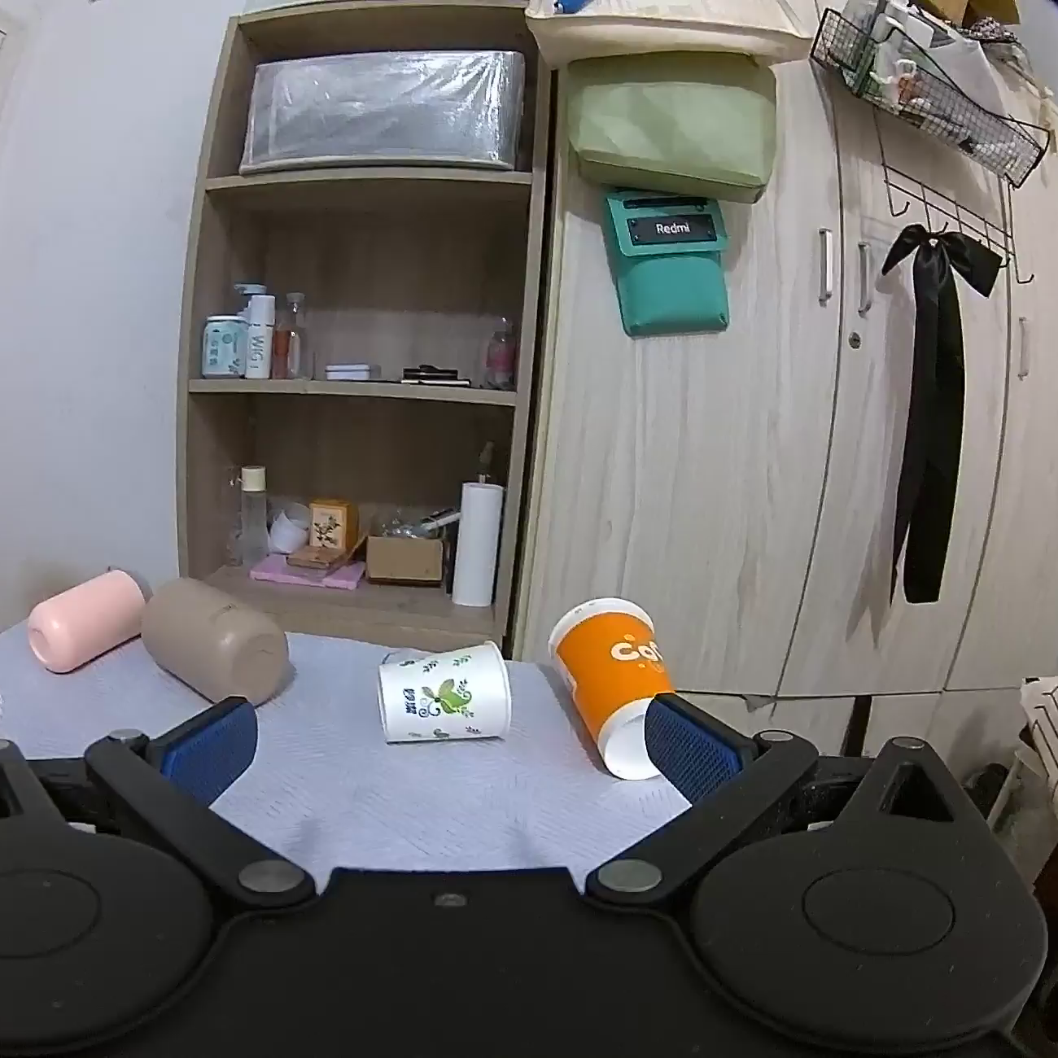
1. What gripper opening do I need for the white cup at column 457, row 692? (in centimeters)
The white cup at column 457, row 692: about 5.7 cm.
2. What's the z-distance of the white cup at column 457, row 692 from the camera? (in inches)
Estimated at 15.0 in.
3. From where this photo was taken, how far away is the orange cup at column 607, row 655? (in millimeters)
It's roughly 417 mm from the lens.
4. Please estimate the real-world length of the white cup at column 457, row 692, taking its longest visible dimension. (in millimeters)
Maybe 83 mm.
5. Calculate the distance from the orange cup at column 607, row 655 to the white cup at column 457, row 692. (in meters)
My estimate is 0.114 m.
